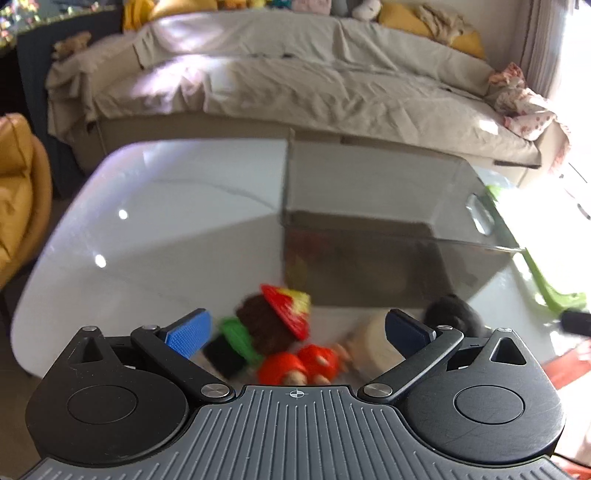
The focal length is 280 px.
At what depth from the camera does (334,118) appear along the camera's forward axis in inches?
38.86

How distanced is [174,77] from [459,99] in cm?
144.6

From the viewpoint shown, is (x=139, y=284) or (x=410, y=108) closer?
(x=139, y=284)

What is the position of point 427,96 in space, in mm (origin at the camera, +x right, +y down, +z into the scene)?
(646, -714, 1092)

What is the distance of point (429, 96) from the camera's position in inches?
43.31

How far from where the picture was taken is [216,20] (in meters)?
1.10

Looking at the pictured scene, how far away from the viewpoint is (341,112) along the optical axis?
3.204 ft

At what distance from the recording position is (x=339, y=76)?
1114 millimetres

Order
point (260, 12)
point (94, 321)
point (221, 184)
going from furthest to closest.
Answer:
point (260, 12), point (221, 184), point (94, 321)

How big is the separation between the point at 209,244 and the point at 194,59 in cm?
119.9

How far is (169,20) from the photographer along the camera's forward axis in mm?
1053

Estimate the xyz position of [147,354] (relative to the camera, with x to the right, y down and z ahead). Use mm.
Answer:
(-47, 35, 76)

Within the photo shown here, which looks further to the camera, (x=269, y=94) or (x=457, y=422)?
(x=269, y=94)

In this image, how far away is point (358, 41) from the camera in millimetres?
1198

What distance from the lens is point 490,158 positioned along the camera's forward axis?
1.06m

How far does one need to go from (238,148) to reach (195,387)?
0.76m

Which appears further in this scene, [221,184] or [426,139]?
[426,139]

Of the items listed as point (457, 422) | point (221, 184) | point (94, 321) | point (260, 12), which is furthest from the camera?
point (260, 12)

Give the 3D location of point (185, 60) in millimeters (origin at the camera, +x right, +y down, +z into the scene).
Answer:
(-560, -967, 1146)

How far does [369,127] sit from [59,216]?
5.026 ft

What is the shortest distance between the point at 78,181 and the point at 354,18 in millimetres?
1777

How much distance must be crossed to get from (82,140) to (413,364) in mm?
1446

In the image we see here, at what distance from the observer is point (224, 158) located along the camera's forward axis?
70.5 centimetres
